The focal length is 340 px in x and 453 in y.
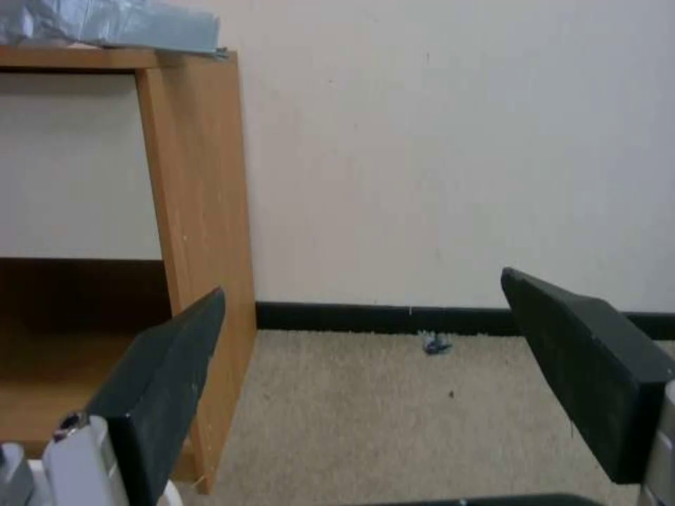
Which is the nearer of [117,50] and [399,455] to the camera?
[117,50]

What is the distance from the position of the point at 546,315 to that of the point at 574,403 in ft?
0.063

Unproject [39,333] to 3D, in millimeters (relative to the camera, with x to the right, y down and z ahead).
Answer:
(-562, 113, 640)

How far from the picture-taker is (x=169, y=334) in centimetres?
9.1

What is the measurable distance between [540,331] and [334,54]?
593 mm

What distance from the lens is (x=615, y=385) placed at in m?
0.077

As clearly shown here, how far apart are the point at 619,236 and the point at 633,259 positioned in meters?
0.061

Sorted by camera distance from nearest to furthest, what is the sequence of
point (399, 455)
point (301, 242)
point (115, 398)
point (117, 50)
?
point (115, 398)
point (117, 50)
point (399, 455)
point (301, 242)

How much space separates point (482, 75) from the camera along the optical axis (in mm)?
630

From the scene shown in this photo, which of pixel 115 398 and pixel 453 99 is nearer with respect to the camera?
pixel 115 398

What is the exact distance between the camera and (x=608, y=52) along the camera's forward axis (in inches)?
24.27

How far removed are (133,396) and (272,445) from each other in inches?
21.44

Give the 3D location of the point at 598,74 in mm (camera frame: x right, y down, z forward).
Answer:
(483, -249, 628)

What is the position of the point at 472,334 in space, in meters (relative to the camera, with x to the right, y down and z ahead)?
(0.319, 0.142, 0.804)

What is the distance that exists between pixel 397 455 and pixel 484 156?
0.454 m

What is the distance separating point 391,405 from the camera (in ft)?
2.102

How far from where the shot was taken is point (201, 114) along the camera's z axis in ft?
1.492

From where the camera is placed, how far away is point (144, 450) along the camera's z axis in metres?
0.073

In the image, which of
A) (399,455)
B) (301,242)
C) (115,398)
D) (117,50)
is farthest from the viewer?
(301,242)

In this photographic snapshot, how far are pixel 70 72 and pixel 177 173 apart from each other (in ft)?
0.376

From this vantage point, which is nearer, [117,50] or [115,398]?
[115,398]

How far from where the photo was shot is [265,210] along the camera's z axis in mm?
711

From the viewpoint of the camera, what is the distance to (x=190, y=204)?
42.5 cm
